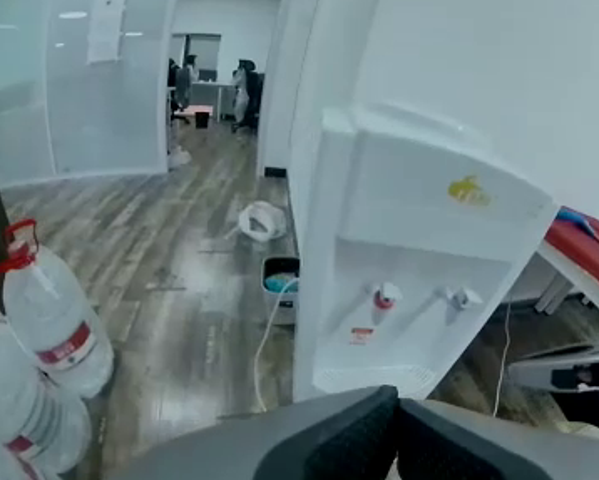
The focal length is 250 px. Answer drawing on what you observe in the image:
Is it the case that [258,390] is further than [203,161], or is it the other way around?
[203,161]

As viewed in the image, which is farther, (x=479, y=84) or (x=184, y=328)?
(x=184, y=328)

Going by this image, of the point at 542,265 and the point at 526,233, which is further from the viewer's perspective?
the point at 542,265

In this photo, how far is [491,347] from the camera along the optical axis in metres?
0.929

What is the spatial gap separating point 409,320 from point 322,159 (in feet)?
0.899

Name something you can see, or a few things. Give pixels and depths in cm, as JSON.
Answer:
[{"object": "taps", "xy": [385, 296], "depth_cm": 25.8}]

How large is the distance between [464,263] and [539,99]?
30.94 inches

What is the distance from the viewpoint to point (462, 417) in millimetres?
64

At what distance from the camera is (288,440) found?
0.192 ft

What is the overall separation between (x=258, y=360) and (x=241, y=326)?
181mm

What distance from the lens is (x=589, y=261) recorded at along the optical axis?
27.5cm

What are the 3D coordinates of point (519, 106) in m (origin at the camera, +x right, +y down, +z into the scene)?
(0.628, -0.462, 0.555)

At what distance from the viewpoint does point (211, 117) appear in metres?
4.737

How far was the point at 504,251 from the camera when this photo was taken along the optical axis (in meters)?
0.235

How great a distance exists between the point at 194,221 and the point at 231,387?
48.42 inches

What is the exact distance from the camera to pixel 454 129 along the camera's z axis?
240mm

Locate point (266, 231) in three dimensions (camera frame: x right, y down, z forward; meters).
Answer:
(-0.205, -0.053, 1.670)

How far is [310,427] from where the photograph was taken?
0.065 metres
